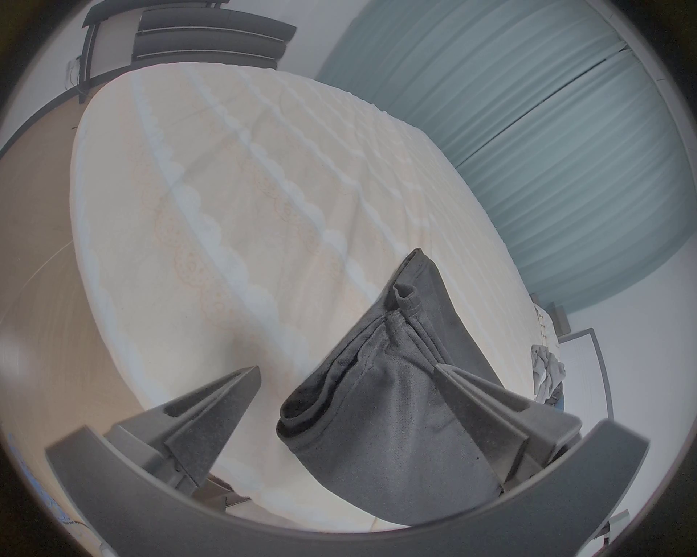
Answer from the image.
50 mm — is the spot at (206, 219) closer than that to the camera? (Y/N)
N.
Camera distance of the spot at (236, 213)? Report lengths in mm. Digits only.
110
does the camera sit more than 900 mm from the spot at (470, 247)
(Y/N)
N.
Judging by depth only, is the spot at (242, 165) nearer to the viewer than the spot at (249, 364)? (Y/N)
N.
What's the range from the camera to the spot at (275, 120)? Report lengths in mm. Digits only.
169
